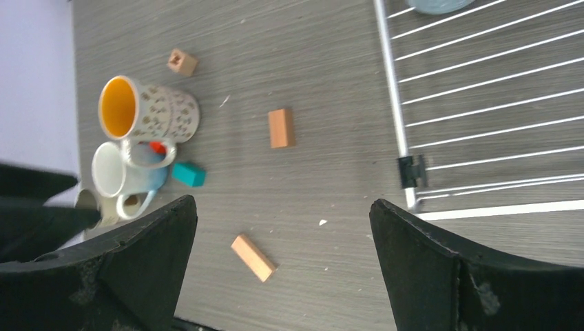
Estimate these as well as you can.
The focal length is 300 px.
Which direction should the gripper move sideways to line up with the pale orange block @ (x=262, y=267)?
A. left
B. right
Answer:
A. left
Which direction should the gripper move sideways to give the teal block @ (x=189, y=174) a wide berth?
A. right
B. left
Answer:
A. right
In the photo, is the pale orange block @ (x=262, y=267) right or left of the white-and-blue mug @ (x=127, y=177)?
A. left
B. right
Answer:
B. right
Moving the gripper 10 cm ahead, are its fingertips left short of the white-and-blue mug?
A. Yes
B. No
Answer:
A. Yes
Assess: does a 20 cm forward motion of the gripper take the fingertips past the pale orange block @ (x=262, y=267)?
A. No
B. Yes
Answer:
B. Yes
